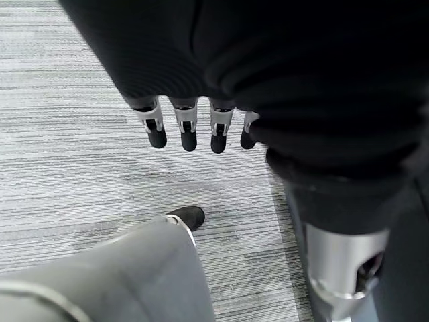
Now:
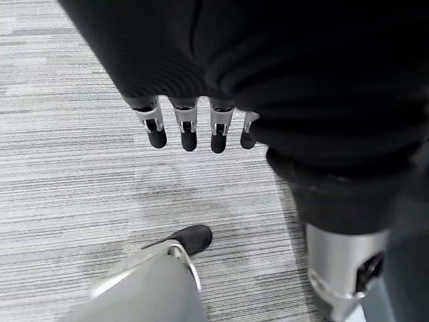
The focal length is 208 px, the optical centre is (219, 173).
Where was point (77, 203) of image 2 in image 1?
[69, 183]
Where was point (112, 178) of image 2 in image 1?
[105, 158]
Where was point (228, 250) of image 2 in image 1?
[220, 230]
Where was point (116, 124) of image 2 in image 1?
[108, 104]
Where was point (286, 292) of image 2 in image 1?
[272, 268]
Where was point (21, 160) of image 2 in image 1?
[10, 138]
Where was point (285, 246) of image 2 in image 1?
[273, 226]
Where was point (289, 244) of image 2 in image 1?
[277, 225]
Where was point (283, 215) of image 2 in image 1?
[272, 197]
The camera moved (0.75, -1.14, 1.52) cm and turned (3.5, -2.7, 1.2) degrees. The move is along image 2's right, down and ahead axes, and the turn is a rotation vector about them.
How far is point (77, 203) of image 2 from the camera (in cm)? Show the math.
Match in image 1: (69, 183)
Lens distortion: small
With the camera's turn undone = (69, 183) rotated by (-3.5, 2.7, -1.2) degrees = (83, 198)
Parallax in x = 83 - 77 = 6 px, too small to triangulate
Estimated depth: about 54.1 cm
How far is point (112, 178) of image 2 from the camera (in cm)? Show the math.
Match in image 1: (105, 158)
Lens distortion: small
With the camera's turn undone = (105, 158) rotated by (-3.5, 2.7, -1.2) degrees = (118, 173)
Parallax in x = 118 - 112 = 6 px, too small to triangulate
Estimated depth: about 57.5 cm
